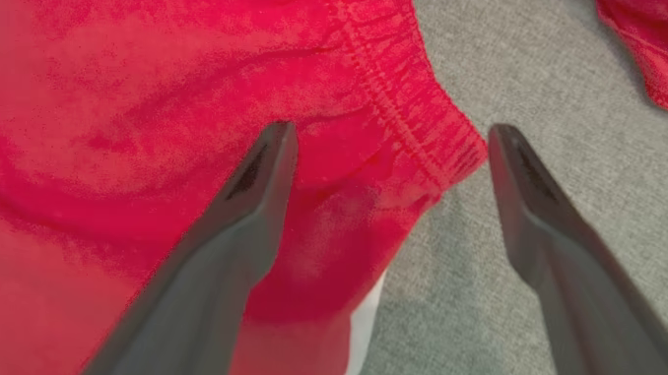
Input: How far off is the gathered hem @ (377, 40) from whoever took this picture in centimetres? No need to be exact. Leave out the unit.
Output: 11
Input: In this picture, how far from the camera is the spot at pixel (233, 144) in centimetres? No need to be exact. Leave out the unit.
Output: 11
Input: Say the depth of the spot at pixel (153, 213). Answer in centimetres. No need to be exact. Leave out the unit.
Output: 11
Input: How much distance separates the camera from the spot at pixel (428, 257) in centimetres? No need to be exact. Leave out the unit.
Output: 15
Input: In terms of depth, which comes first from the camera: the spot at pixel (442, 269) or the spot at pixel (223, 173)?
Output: spot at pixel (223, 173)
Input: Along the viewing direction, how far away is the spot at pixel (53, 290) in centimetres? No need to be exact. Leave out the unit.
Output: 11
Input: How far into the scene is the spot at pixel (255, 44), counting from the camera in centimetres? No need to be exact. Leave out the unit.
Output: 11
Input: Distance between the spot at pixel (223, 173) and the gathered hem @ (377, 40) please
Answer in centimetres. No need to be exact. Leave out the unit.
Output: 5
